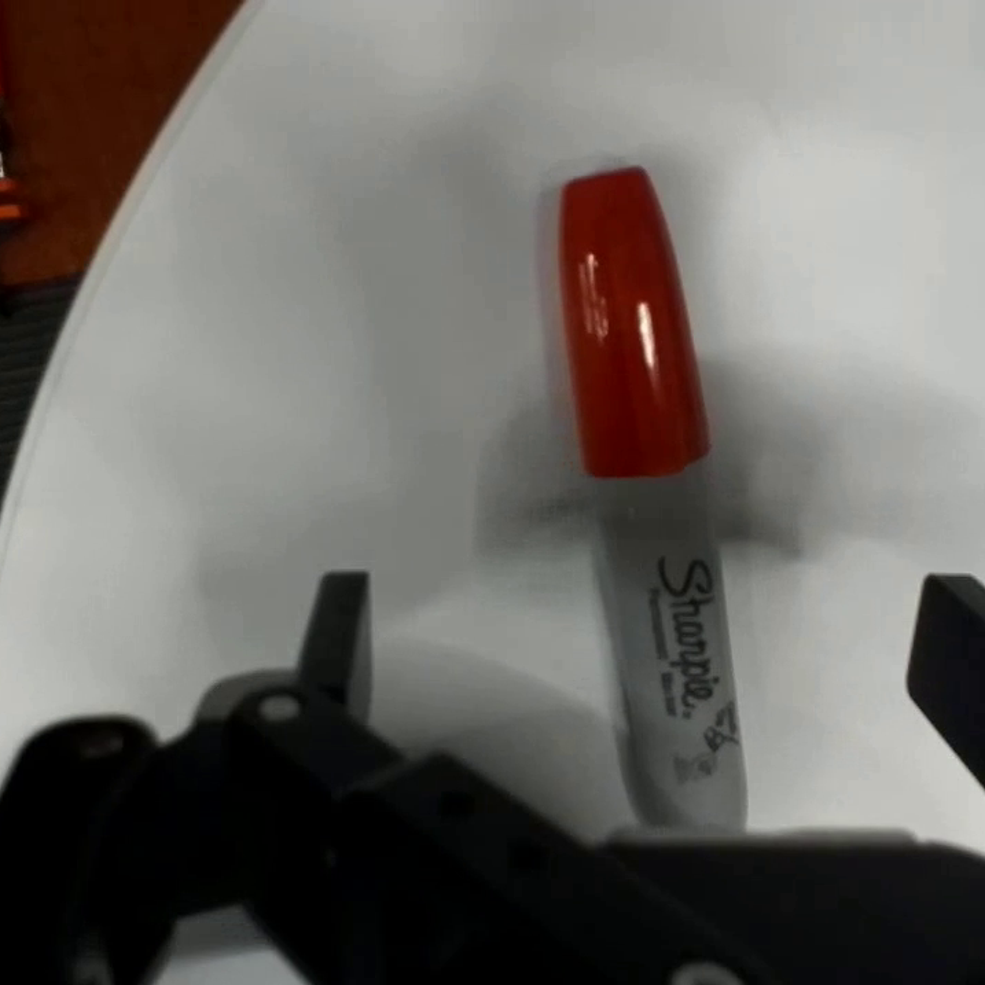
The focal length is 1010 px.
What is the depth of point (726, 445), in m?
0.195
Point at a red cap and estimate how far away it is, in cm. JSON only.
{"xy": [627, 331], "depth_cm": 16.7}
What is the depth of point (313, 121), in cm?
17.2
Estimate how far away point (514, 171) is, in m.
0.177
